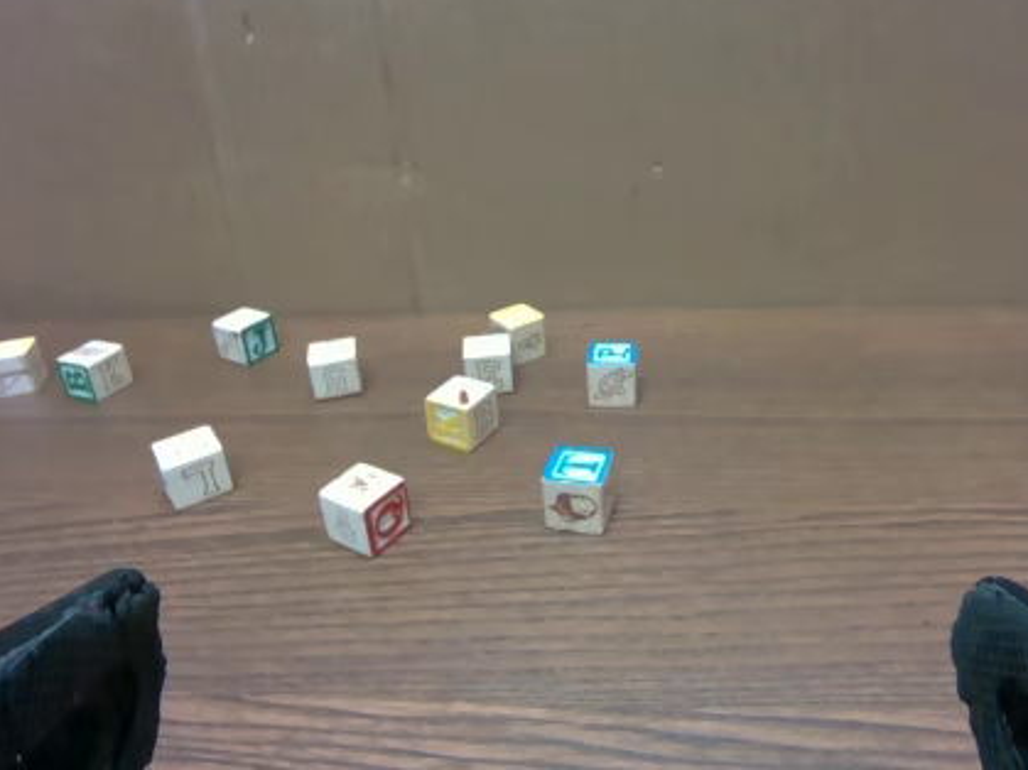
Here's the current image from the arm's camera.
If the gripper drifted off the wooden cube at 364,501 and ended up over the bee cube at 575,479, which way did it drift, left or right?
a: right b: left
a
Pushing the wooden cube at 364,501 in a straight line until it touches the green-faced cube at 96,369: which way does the wooden cube at 364,501 travel in the camera's view, right or left?
a: right b: left
b
